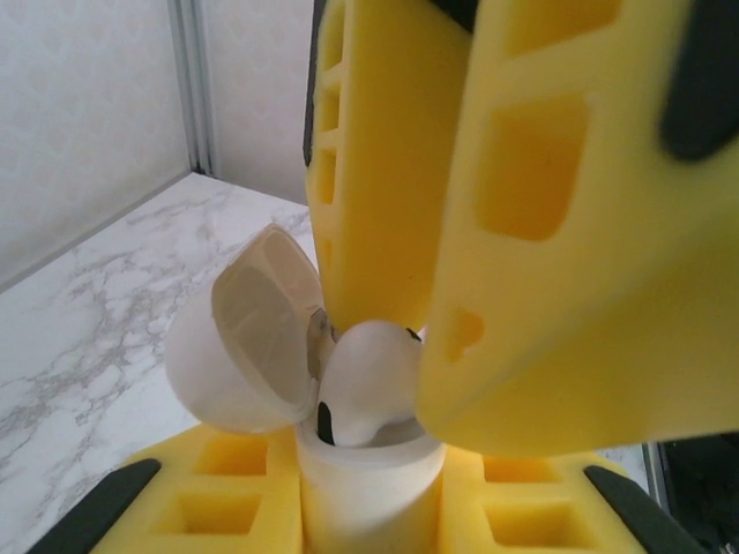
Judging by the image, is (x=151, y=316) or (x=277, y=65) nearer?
(x=151, y=316)

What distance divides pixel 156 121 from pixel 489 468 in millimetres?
778

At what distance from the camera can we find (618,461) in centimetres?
43.4

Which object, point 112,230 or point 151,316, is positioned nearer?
point 151,316

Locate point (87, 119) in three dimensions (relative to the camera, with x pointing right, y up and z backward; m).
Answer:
(-0.363, 0.204, -0.583)

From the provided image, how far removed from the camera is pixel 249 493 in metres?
0.055

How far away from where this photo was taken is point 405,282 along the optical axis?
8.2 centimetres

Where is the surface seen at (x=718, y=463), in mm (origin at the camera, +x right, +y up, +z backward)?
(316, -167, -402)

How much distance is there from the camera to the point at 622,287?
26 millimetres

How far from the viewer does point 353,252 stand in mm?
76

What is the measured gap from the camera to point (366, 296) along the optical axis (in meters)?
0.079

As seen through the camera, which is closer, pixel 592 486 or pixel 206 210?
pixel 592 486

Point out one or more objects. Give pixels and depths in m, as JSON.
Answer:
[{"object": "white earbud", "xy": [370, 374], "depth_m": 0.060}, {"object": "white charging case", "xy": [367, 486], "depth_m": 0.054}]

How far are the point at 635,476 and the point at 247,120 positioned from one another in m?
0.723

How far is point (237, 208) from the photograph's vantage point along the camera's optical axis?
2.323 feet

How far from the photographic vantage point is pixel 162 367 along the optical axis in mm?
459

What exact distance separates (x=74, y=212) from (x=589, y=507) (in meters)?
0.713

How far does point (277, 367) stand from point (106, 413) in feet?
1.423
